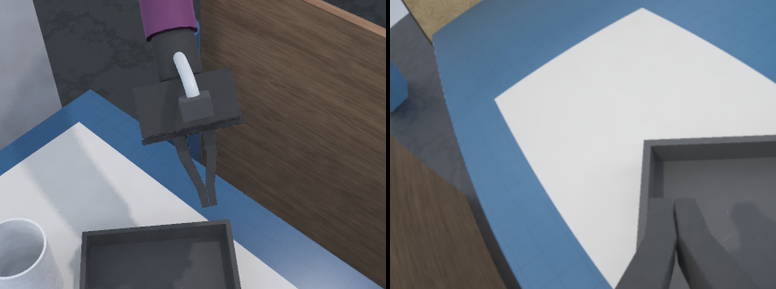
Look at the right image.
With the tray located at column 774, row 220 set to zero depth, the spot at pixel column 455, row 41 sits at 16 in.
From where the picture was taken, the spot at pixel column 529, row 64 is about 18 in away.
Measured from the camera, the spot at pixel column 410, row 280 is 20 in away.
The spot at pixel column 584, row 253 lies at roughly 10 in from the camera.
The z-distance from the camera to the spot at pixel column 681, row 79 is 13 in.
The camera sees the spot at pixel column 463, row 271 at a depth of 29 in.
